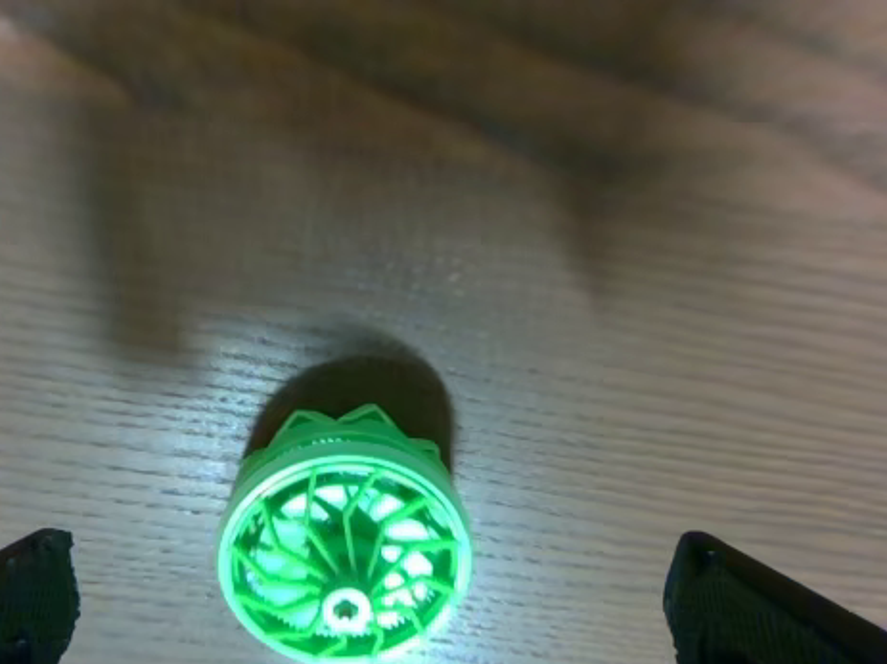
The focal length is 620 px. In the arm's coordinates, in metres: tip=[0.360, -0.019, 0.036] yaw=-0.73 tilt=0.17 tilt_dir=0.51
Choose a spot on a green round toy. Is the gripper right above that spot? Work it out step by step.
Green round toy: pixel (343, 542)
Where the gripper would land: (351, 491)
Error right in the picture ≈ -0.002 m
Error up in the picture ≈ -0.010 m
Picture right, in the arm's axes = (cos(yaw), sin(yaw)) = (cos(-0.73), sin(-0.73)) = (0.745, -0.667)
Picture up, in the arm's axes = (-sin(yaw), cos(yaw)) = (0.667, 0.745)
Move = error right · picture right + error up · picture up = -0.002 · (0.745, -0.667) + (-0.010) · (0.667, 0.745) = (-0.008, -0.006) m
Target = tip + move = (0.360, -0.019) + (-0.008, -0.006) = (0.352, -0.025) m
Distance to move = √((-0.008)² + (-0.006)²) = 0.010 m
Lined up (within 0.02 m)? 0.010 < 0.02, so yes
